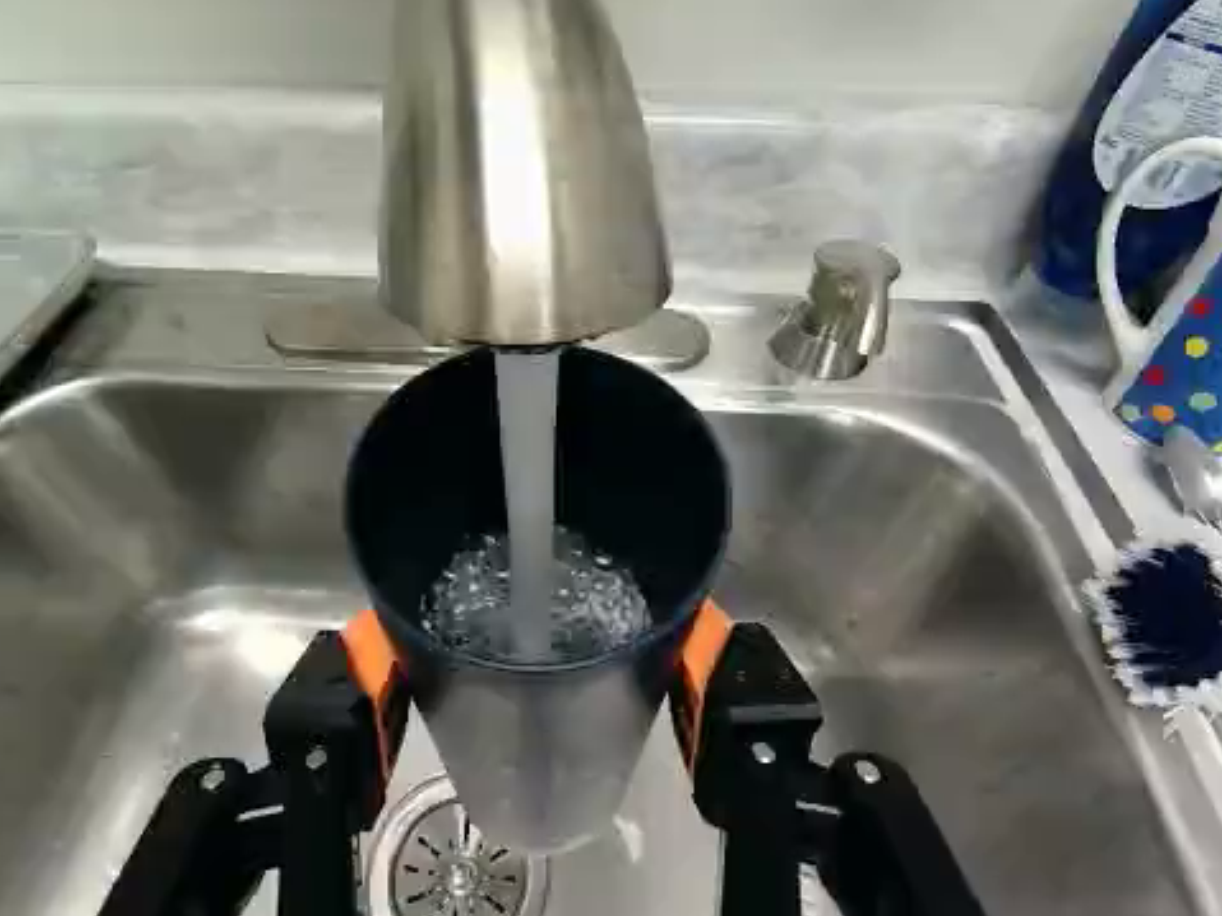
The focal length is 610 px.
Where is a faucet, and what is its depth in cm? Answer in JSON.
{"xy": [516, 139], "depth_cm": 9.5}
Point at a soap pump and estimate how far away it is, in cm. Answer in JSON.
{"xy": [840, 312], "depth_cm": 31.7}
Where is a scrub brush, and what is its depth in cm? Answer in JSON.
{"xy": [1197, 616], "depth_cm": 20.4}
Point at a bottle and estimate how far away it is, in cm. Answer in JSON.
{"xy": [1200, 85], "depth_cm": 25.9}
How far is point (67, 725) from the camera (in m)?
0.381
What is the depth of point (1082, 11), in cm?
30.9
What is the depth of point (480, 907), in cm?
37.4
